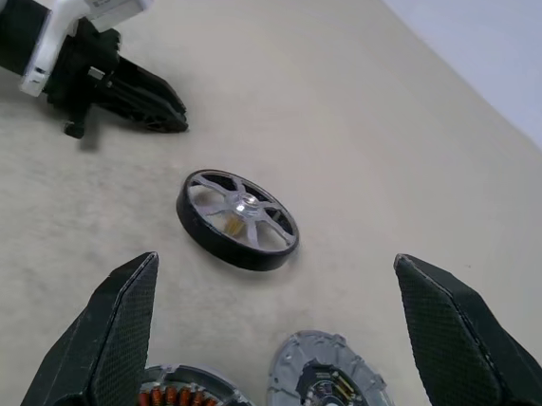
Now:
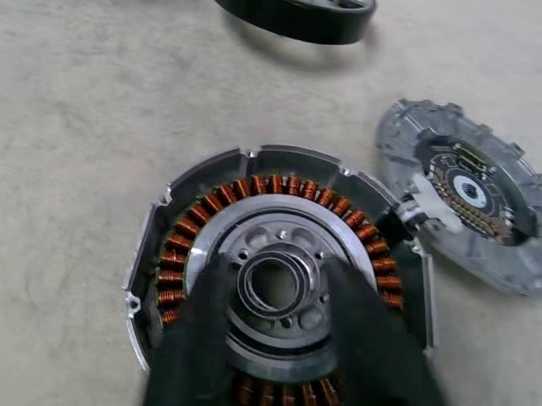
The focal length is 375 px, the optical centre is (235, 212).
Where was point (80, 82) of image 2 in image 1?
[52, 252]
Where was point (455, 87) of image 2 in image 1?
[347, 313]
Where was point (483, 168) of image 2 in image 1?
[352, 396]
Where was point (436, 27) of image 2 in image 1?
[343, 256]
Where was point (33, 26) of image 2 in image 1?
[28, 190]
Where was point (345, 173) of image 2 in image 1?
[238, 399]
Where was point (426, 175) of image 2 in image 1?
[302, 405]
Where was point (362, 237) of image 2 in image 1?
out of view
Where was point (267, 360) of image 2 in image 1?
out of view
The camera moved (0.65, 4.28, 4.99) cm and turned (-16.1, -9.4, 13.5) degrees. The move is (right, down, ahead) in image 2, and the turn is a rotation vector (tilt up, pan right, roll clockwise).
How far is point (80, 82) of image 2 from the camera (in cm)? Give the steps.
In image 1: (52, 252)
Lens distortion: small
With the camera's turn undone = (52, 252) rotated by (16.1, 9.4, -13.5) degrees = (125, 180)
Parallax in y = 180 - 82 = 98 px
Pixels from centre = 180 - 212 = -32 px
Depth = (focal length * move down - pixels from centre * move ahead) / parallax = (375 * 4.28 - (-32) * 4.99) / 98 = (1605 - (-159.68)) / 98 = 1764.68 / 98 = 18.0 cm
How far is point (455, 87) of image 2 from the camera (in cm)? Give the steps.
In image 1: (347, 313)
Lens distortion: small
With the camera's turn undone = (347, 313) rotated by (16.1, 9.4, -13.5) degrees = (423, 172)
Parallax in y = 172 - 87 = 85 px
Pixels from centre = 172 - 212 = -40 px
Depth = (focal length * move down - pixels from centre * move ahead) / parallax = (375 * 4.28 - (-40) * 4.99) / 85 = (1605 - (-199.6)) / 85 = 1804.6 / 85 = 21.2 cm
